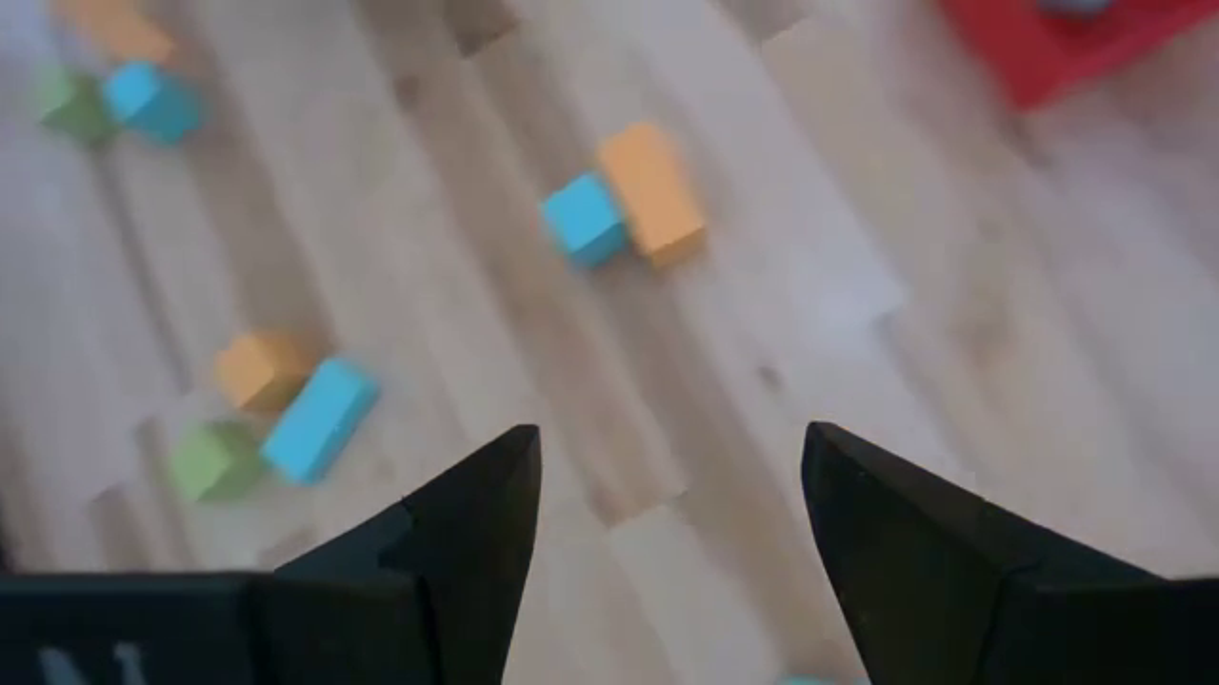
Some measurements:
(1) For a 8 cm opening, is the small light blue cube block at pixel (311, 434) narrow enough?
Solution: Yes
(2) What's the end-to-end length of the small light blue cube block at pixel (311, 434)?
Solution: Approximately 6.4 cm
